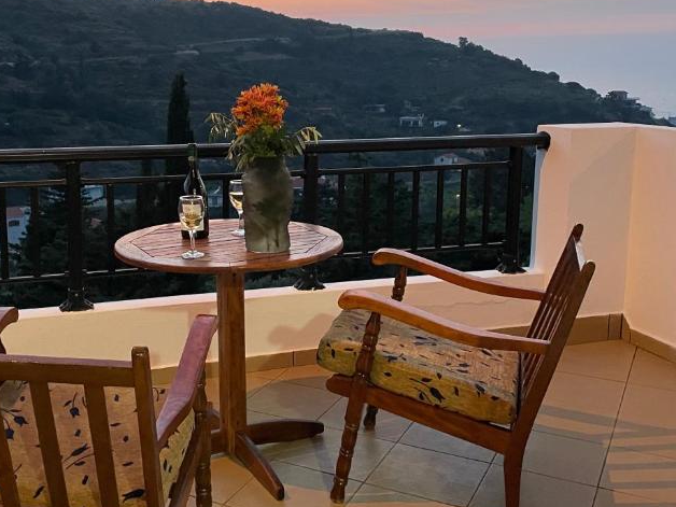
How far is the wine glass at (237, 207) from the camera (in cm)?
271.4
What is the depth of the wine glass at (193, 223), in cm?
265.8
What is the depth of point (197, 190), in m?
2.734
